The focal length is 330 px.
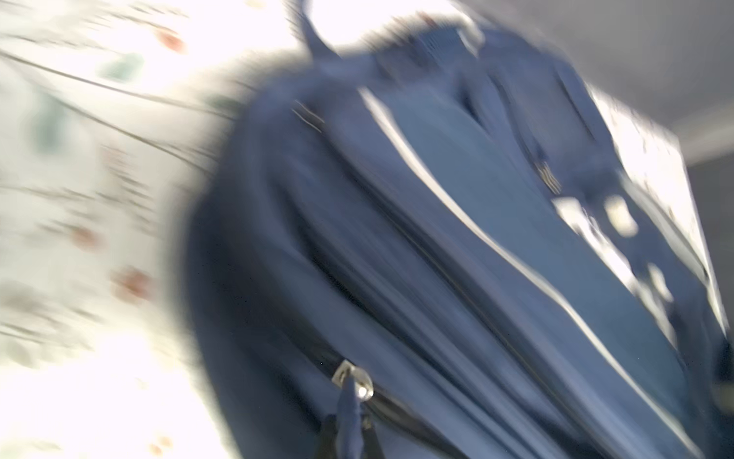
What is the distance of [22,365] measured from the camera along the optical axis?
137mm

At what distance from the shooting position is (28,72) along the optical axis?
16.7cm

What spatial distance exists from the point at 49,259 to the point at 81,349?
4.5cm

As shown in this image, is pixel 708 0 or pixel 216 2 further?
pixel 708 0

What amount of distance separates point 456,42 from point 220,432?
346 millimetres

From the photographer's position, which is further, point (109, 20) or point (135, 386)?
point (109, 20)

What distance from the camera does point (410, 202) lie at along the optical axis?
152 mm

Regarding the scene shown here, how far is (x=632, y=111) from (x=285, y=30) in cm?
64.5

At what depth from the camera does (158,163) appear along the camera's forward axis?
18.9 centimetres

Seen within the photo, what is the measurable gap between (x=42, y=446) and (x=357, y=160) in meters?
0.188

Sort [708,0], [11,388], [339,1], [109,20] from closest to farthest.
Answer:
[11,388]
[109,20]
[339,1]
[708,0]

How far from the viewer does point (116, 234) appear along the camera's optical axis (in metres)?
0.169

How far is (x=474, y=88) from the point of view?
0.955ft

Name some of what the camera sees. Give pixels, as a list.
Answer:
- bag (484,282)

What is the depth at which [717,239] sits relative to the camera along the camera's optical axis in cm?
65.5

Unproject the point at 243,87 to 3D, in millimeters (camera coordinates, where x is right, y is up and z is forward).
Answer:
(-88, 93, 230)

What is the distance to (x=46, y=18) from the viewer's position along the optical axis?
0.584ft

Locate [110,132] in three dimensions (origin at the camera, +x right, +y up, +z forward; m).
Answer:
(-0.148, 0.052, 0.180)
